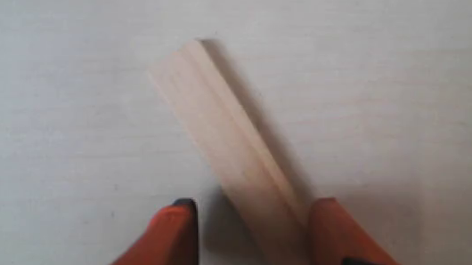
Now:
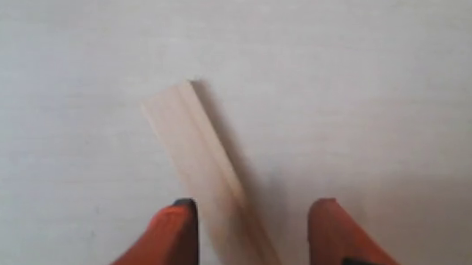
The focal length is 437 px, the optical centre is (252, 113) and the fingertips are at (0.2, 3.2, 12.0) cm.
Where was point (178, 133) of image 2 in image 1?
[195, 100]
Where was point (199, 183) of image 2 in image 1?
[223, 155]
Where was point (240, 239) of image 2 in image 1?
[275, 217]
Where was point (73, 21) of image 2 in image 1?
out of view
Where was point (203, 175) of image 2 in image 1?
[227, 146]
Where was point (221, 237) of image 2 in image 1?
[252, 212]
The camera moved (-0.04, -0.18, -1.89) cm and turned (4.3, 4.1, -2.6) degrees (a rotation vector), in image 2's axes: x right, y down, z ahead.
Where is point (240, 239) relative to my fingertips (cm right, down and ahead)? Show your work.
In image 1: (275, 217)
Lens distortion: small
Without the rotation = (275, 217) rotated by (-4.3, -4.1, 2.6) degrees = (238, 252)
Shift in y = 252 − 239 = 13 px
Pixels from centre = 252 − 113 = 139 px
Depth = (focal length × move down − pixels from centre × move ahead) / shift = (437 × (-0.18) − 139 × (-1.89)) / 13 = (-78.66 − (-262.71)) / 13 = 184.05 / 13 = 14.2 cm
Right of the camera = (x − centre x) × depth / focal length = (240 − 252) × 14.2 / 437 = -0.4 cm
Down from the camera = (y − centre y) × depth / focal length = (239 − 113) × 14.2 / 437 = 4.1 cm
From the fingertips = (right, down, depth) − fingertips = (-0.4, 4.1, 14.2) − (0.2, 3.2, 12.0) = (-0.6, 0.9, 2.2) cm
Would closing now pinch that exact spot? no
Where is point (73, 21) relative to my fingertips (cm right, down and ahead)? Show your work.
In image 1: out of view, so can't triangulate
Estimated depth ≈ 14.6 cm
Right of the camera = (x − centre x) × depth / focal length = (73 − 252) × 14.6 / 437 = -6.0 cm
Down from the camera = (y − centre y) × depth / focal length = (21 − 113) × 14.6 / 437 = -3.1 cm
From the fingertips = (right, down, depth) − fingertips = (-6.0, -3.1, 14.6) − (0.2, 3.2, 12.0) = (-6.2, -6.3, 2.6) cm
Would closing now pinch that exact spot? no
